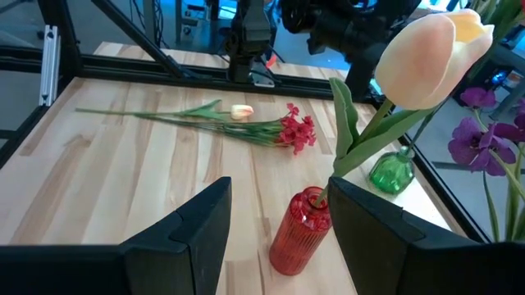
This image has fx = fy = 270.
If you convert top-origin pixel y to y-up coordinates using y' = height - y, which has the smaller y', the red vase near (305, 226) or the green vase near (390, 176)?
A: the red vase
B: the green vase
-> A
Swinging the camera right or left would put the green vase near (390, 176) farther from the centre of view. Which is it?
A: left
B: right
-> A
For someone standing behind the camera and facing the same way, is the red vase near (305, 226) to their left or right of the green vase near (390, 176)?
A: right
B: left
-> B
